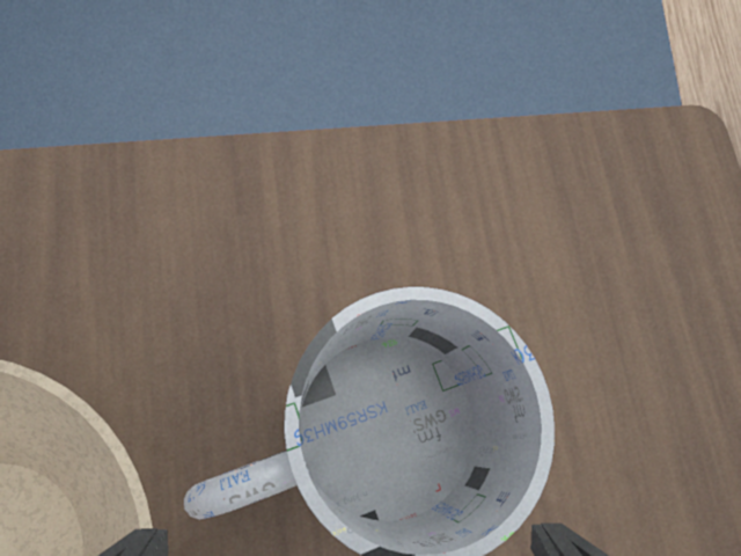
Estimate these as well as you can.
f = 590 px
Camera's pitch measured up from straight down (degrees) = 17°
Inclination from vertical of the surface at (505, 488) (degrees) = 0°
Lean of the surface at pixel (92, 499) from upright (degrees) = 38°
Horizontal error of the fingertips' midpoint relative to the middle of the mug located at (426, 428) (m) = 0.035 m
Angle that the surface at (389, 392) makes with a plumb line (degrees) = 90°
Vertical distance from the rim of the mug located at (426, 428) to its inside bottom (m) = 0.063 m
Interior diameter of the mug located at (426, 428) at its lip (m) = 0.070 m
